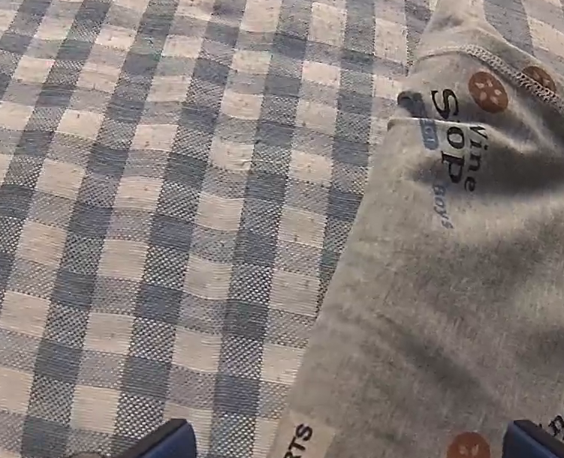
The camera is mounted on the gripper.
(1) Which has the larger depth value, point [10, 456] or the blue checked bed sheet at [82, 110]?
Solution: the blue checked bed sheet at [82, 110]
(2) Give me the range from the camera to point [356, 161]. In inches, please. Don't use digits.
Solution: eight inches
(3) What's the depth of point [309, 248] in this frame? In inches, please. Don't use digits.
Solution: eight inches
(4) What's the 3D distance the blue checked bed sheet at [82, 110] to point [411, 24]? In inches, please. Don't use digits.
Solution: six inches
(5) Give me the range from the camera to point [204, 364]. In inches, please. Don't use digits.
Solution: seven inches
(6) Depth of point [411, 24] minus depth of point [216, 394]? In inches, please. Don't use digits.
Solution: four inches
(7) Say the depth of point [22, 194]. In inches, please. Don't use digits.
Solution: seven inches
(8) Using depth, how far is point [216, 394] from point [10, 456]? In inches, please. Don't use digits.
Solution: three inches
